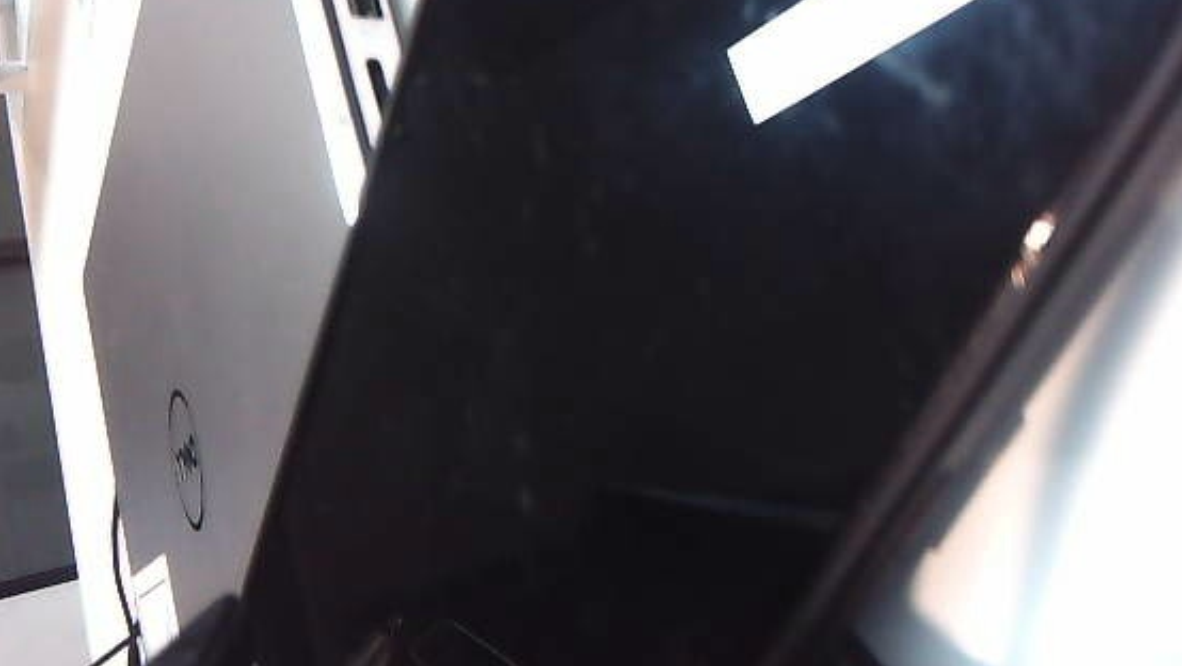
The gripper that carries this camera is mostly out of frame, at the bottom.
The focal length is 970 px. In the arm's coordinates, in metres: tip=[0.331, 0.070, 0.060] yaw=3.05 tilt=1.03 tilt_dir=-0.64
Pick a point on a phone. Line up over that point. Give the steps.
Phone: at (737, 284)
Spot straight below the gripper: (601, 613)
Offset right in the image ~ 0.016 m
Offset up in the image ~ 0.036 m
Image right, in the arm's axes = (cos(yaw), sin(yaw)) = (cos(3.05), sin(3.05)) = (-0.996, 0.091)
Image up, in the arm's axes = (-sin(yaw), cos(yaw)) = (-0.091, -0.996)
Move = offset right * image right + offset up * image up = 0.016 * (-0.996, 0.091) + 0.036 * (-0.091, -0.996) = (-0.019, -0.034) m
Goal = tip + move = (0.331, 0.070) + (-0.019, -0.034) = (0.312, 0.036) m
Distance to move = sqrt((-0.019)**2 + (-0.034)**2) = 0.039 m
Lined up to begin with (within 0.02 m)? 0.039 >= 0.02, so no
